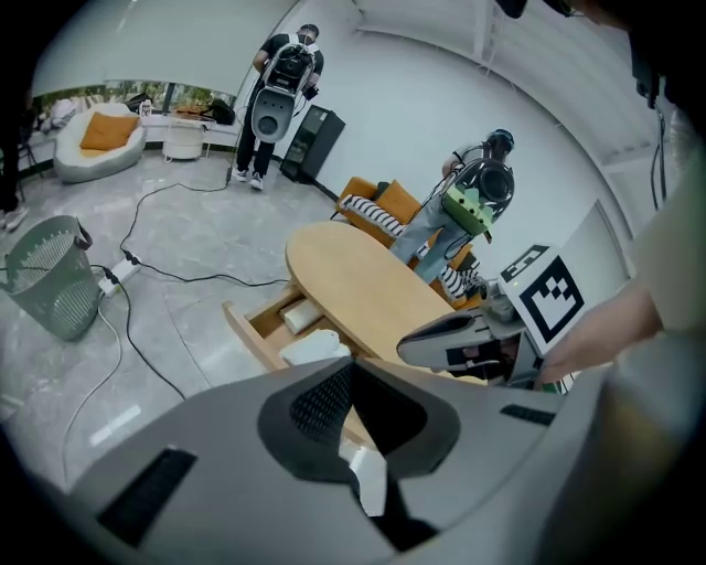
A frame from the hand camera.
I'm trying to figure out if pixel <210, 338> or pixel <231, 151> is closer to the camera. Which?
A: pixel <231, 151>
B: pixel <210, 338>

B

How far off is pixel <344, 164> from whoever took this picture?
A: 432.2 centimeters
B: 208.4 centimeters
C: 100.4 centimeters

B

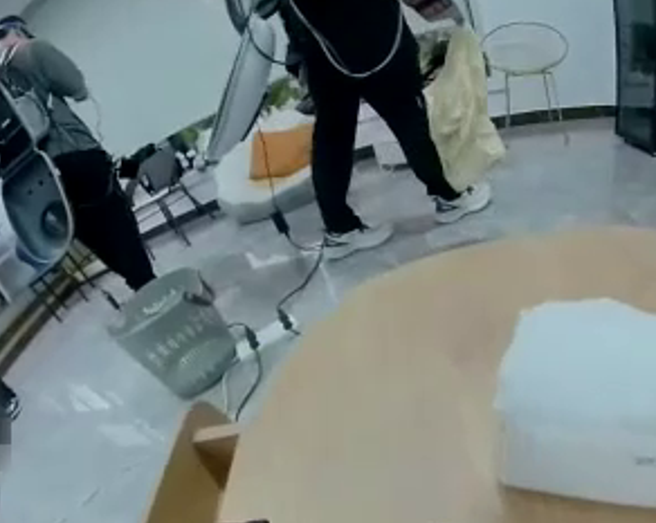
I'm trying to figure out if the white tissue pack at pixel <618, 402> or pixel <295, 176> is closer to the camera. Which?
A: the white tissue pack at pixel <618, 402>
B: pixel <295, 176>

A

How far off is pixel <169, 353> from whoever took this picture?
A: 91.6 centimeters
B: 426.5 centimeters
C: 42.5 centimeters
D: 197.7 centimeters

A

